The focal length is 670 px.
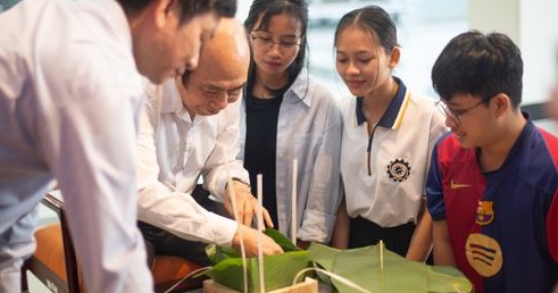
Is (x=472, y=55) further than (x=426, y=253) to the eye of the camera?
No

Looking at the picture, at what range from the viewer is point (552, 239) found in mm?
1748

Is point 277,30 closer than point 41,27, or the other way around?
point 41,27

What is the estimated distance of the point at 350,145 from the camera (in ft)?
7.75

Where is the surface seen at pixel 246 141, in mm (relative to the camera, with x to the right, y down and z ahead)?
(-123, -19, 2520)

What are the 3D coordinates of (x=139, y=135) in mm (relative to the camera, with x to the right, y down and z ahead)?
(-398, -31, 1923)

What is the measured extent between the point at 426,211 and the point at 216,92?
766 millimetres

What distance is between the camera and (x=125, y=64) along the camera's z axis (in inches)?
41.0

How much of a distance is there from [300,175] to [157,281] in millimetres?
631

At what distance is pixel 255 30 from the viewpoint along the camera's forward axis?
2.36 meters

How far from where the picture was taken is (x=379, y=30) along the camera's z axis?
2197 mm

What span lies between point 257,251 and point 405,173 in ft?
2.31

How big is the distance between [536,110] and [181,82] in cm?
462

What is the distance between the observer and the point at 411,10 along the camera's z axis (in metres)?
10.5

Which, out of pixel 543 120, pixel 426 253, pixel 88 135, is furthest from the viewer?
pixel 543 120

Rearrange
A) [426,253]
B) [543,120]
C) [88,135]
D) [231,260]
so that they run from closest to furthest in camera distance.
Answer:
[88,135], [231,260], [426,253], [543,120]

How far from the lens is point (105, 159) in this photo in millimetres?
974

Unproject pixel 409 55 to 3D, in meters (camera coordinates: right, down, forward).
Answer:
(1.92, -1.35, 9.87)

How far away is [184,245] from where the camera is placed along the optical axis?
2378 mm

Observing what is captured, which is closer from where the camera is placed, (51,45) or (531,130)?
(51,45)

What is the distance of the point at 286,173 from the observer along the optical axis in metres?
2.47

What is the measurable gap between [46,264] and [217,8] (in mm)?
1710

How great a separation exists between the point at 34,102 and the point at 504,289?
1365 mm
